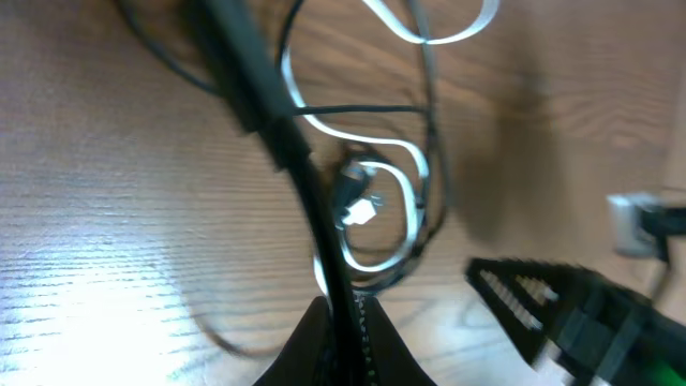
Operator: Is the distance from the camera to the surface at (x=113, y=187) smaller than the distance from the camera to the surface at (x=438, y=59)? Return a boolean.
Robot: True
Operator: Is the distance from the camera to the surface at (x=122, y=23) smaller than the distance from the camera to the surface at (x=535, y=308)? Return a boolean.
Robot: True
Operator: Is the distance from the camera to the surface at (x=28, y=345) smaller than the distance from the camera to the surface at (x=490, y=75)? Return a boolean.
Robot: True
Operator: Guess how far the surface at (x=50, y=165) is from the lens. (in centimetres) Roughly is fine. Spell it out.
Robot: Sixteen centimetres
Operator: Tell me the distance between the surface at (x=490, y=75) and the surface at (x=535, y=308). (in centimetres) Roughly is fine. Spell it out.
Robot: Twenty-two centimetres
